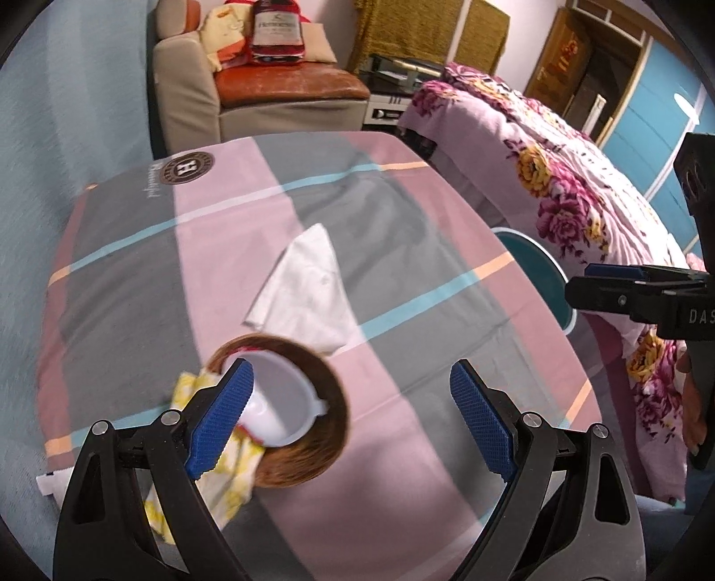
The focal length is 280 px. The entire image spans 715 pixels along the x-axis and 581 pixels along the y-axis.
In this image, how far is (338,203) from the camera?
0.310m

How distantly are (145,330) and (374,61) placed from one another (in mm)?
2006

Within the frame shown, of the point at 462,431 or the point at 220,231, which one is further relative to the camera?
the point at 220,231

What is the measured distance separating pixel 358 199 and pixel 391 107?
1357mm

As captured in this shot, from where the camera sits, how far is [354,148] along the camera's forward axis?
0.396 m

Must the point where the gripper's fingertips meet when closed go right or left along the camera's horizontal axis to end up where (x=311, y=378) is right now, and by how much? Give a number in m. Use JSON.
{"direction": "left", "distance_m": 0.024}

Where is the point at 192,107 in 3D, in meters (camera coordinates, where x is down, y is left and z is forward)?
(-0.660, 0.564, 0.703)

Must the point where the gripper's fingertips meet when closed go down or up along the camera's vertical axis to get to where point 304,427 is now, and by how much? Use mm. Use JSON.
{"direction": "down", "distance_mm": 50}

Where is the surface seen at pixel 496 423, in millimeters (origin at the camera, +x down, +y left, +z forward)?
(42, -47, 71)

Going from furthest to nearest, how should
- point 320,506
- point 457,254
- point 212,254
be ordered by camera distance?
point 457,254 > point 212,254 > point 320,506

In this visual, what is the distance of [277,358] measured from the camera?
17.4 cm

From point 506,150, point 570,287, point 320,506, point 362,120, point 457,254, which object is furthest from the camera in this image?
point 362,120

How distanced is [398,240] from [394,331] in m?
0.110

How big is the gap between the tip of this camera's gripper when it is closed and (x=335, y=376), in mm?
36

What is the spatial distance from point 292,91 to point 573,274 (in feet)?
3.546

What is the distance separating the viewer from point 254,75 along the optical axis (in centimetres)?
81.8

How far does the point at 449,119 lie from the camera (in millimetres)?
613

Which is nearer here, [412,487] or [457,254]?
[412,487]

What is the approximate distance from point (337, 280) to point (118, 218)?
288 millimetres

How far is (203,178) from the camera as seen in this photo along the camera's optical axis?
302 millimetres

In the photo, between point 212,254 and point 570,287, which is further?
point 212,254

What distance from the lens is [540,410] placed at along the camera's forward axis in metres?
0.211

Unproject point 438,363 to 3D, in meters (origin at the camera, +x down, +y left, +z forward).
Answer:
(0.062, -0.077, 0.223)

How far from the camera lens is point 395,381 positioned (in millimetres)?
208

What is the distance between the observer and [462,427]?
0.195m

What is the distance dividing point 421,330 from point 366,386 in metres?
0.073

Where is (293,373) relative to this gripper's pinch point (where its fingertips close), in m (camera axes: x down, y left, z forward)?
(0.019, 0.037, 0.041)
